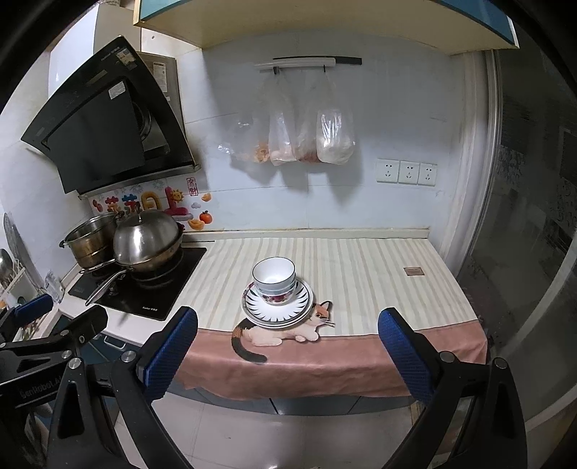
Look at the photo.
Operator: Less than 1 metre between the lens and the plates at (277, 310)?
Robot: yep
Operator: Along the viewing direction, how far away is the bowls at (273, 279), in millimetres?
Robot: about 566 millimetres
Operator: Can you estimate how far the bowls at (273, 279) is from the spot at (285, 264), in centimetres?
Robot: about 6.0 centimetres
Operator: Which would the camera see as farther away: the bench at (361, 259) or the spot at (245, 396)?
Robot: the bench at (361, 259)
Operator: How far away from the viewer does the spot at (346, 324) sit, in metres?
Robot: about 0.560 metres
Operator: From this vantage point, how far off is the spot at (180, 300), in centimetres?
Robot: about 66.9 centimetres
